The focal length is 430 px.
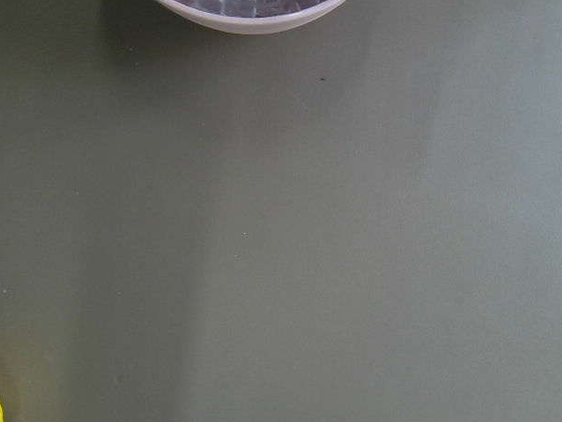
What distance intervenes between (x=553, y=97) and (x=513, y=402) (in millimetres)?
243

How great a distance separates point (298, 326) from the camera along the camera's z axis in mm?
337

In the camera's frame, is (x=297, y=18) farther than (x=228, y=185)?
No

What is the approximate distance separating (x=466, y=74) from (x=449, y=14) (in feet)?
0.16

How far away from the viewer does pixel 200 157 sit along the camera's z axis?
32.8cm

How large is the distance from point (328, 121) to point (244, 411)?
23.6cm

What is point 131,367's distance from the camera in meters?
0.34

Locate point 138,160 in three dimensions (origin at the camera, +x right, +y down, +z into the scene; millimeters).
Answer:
(-109, -38, 327)

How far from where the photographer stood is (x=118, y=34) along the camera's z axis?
1.054 ft

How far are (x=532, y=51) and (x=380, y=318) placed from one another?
0.24 m

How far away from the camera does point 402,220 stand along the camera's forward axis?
335 mm

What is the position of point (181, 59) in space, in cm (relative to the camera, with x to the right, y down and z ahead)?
(-7.6, -11.5, 32.4)

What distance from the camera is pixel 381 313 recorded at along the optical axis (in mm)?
338

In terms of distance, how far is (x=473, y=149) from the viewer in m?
0.33

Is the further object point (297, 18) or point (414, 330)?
point (414, 330)

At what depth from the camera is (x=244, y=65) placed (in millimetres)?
325

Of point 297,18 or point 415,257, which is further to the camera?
point 415,257

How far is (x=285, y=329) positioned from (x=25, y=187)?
22.8 centimetres

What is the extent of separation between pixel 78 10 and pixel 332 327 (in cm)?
31.0

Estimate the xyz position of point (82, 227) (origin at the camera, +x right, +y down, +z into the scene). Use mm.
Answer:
(-152, 13, 328)

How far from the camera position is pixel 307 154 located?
12.99 inches
